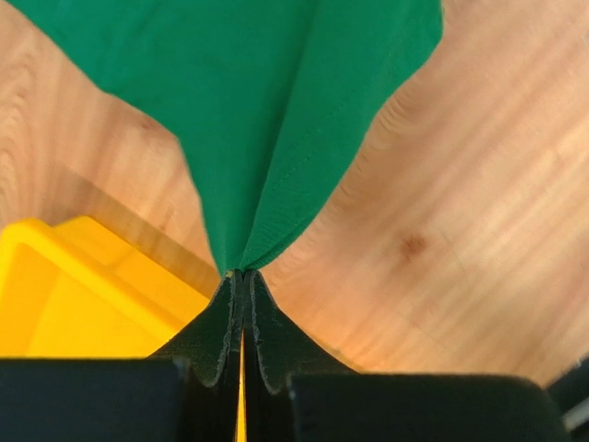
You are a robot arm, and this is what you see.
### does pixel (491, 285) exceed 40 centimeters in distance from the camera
no

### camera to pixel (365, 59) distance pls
~21.6 centimeters

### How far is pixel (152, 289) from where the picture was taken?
~26.4 centimeters

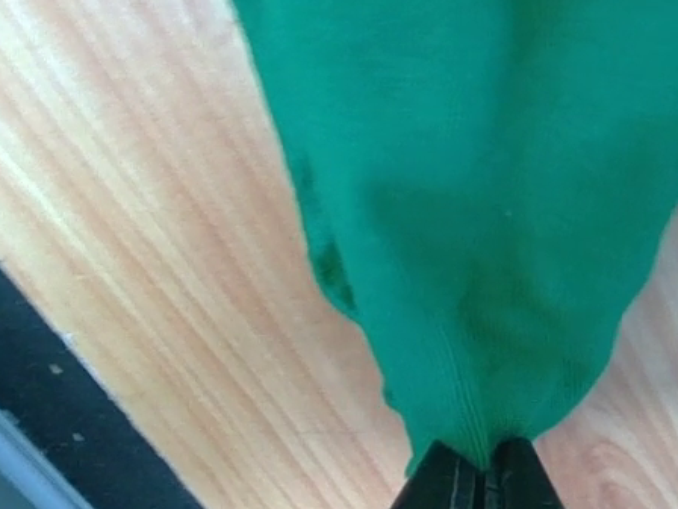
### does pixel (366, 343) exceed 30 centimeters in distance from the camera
no

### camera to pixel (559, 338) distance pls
~14.6 centimeters

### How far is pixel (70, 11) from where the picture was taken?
~13.6 centimeters

